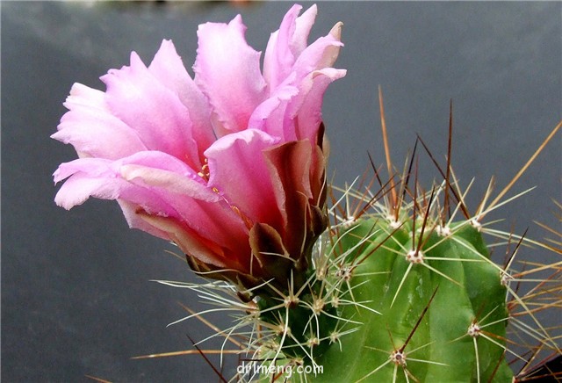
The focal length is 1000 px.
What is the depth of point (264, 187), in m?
0.202
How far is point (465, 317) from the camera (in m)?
0.224
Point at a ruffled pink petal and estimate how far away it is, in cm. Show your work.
Pixel: (152, 192)
Edge pixels: (61, 166), (243, 222)
Span in the image = √((243 - 61)² + (222 - 166)²) = 190 px
True span ≈ 3.7 cm
Distance from the camera = focal length × true span / span in the image = 1000 × 3.7 / 190 = 19.5 cm
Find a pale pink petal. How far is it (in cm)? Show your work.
Pixel: (228, 73)
Edge pixels: (219, 24), (240, 130)
Span in the image = √((240 - 219)² + (130 - 24)²) = 108 px
True span ≈ 2.2 cm
Distance from the camera = focal length × true span / span in the image = 1000 × 2.2 / 108 = 20.4 cm
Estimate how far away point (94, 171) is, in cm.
19.1
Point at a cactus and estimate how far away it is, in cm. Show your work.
Pixel: (393, 297)
Edge pixels: (193, 314), (558, 272)
Span in the image = √((558 - 193)² + (314 - 272)²) = 367 px
True span ≈ 8.4 cm
Distance from the camera = focal length × true span / span in the image = 1000 × 8.4 / 367 = 22.9 cm
